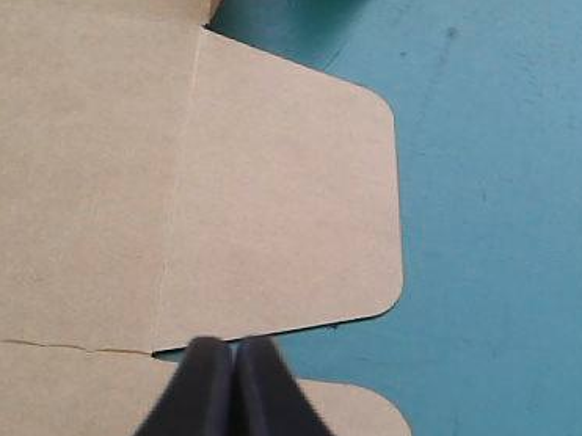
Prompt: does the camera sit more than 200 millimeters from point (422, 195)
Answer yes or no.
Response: yes

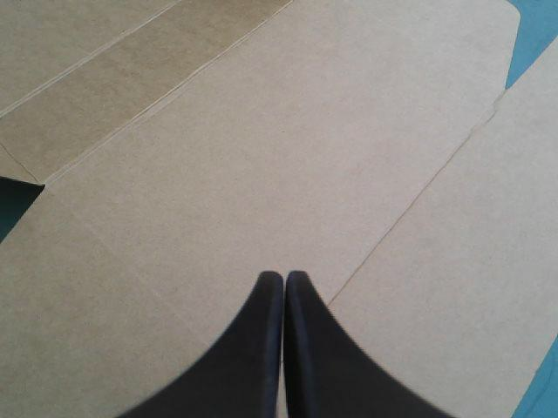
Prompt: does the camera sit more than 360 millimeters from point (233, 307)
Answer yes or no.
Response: no

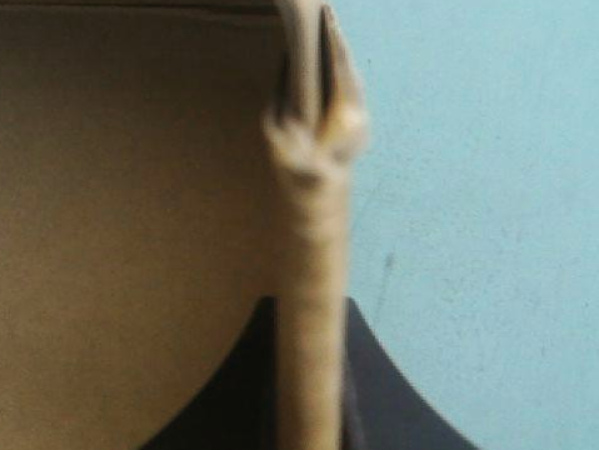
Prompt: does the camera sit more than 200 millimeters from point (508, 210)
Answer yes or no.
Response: yes

